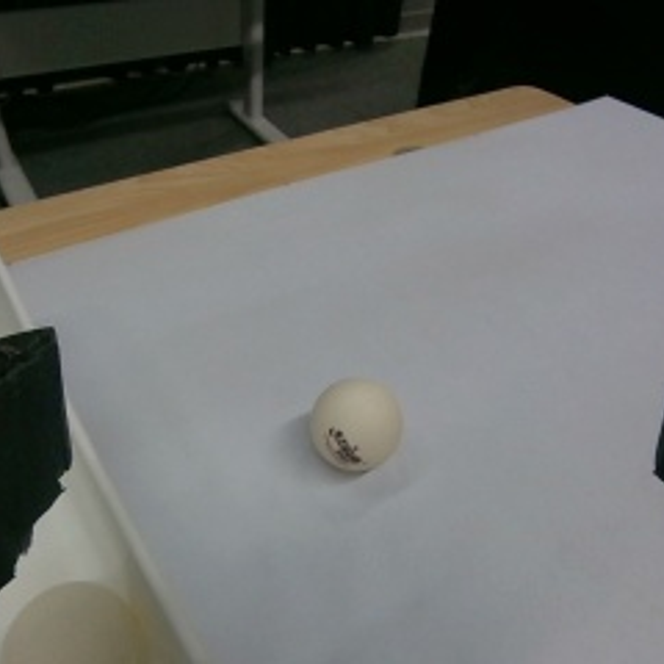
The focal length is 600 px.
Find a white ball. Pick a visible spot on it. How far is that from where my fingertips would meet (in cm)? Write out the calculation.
Where the fingertips would meet: at (358, 373), depth ≈ 11.4 cm
White ball: at (355, 424), depth ≈ 24.6 cm
Ahead = object depth − fingertip depth = 24.6 − 11.4 = 13.2 cm
Right of the fingertips ≈ 1.0 cm
Down from the fingertips ≈ 3.0 cm
Total distance = √(ahead² + right² + down²) = √(13.2² + 1.0² + 3.0²) = 13.6 cm
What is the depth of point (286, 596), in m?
0.23
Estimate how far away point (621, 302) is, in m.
0.37
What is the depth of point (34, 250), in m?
0.40
